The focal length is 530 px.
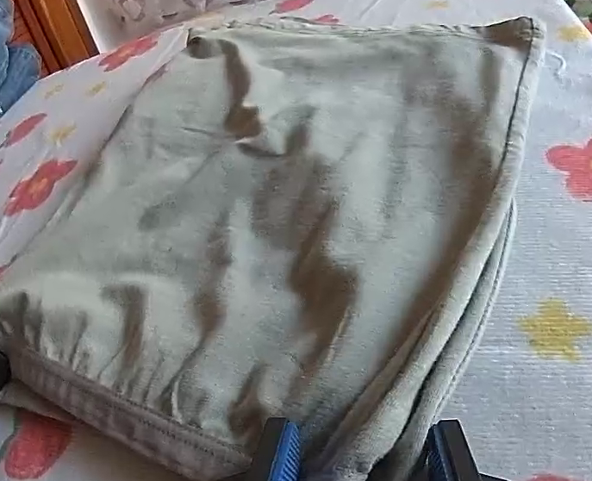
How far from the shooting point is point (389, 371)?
0.413 ft

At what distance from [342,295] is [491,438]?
5.4 centimetres

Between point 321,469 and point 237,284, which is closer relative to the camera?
point 321,469

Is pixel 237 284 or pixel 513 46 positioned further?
pixel 513 46

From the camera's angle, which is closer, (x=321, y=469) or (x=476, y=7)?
(x=321, y=469)

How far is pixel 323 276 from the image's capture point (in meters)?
0.155

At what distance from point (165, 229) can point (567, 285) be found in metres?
0.136

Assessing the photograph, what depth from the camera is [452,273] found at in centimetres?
14.2

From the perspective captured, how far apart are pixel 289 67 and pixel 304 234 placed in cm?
11.5

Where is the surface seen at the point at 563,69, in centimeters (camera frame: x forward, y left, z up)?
(22.5, -11.7, 8.1)

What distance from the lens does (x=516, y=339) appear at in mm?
131

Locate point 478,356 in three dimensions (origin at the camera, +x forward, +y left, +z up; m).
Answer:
(0.131, -0.045, -0.028)

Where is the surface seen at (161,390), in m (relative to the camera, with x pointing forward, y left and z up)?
(0.148, 0.038, -0.040)

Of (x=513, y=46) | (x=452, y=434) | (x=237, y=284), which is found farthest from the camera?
(x=513, y=46)

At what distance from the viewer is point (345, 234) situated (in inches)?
6.47

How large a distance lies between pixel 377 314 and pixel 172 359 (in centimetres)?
5.9

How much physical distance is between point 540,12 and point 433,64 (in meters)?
0.111

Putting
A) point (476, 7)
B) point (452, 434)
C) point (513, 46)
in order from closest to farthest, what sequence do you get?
point (452, 434) < point (513, 46) < point (476, 7)

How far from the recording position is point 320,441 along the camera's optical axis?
0.123 meters

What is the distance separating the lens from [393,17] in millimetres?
319

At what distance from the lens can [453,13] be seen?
1.005 feet

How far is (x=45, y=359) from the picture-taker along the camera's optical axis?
0.545 feet

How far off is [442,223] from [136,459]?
0.365 ft
